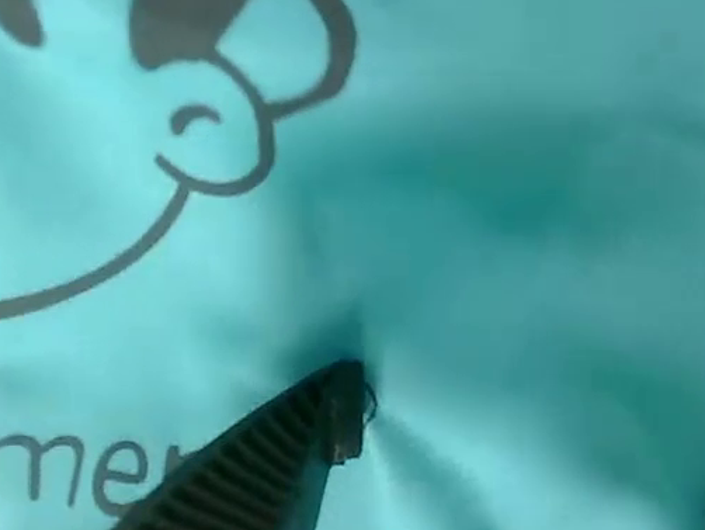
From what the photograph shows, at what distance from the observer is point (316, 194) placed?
4.72 inches

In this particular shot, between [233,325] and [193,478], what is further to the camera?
[233,325]

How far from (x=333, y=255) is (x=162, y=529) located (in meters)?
0.056

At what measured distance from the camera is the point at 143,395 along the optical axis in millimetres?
139

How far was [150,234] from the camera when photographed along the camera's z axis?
0.130 m

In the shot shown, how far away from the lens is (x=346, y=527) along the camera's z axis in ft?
0.440

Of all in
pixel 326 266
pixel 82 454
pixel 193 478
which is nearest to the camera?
pixel 193 478

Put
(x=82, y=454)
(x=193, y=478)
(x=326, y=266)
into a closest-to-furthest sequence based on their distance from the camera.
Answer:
(x=193, y=478) → (x=326, y=266) → (x=82, y=454)

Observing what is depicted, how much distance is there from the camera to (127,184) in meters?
0.129

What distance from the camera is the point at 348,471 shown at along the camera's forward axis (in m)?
0.130

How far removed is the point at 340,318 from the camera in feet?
0.407

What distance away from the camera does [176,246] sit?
5.11 inches

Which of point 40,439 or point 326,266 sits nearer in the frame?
point 326,266

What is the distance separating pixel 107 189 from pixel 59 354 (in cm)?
3.9

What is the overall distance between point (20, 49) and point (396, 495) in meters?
0.113

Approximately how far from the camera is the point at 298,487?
0.097 m

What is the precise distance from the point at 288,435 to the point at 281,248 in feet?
0.121

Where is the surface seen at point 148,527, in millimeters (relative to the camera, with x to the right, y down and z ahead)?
(-27, 35, 87)

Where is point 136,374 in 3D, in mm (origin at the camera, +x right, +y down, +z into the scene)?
(-46, 23, 139)

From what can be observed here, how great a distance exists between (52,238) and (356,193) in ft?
0.210

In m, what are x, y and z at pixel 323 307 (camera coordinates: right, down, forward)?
(-0.006, 0.008, 0.125)

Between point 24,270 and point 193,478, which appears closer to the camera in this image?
point 193,478

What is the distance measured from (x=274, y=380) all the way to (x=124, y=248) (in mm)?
40
